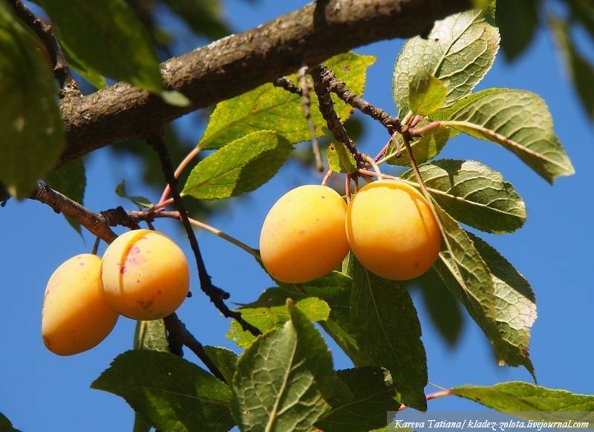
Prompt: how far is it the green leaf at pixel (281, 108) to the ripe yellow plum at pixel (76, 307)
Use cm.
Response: approx 11.6 cm

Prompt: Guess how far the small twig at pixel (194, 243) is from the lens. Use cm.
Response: Approximately 43.7 cm.

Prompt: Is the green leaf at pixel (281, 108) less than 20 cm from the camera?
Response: Nope.

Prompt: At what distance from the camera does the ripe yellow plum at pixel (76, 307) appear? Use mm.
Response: Approximately 435 mm.

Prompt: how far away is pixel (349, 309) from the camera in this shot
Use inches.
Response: Pixel (349, 309) sits about 18.3 in away.

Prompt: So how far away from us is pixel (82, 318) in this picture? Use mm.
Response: I'd estimate 436 mm.

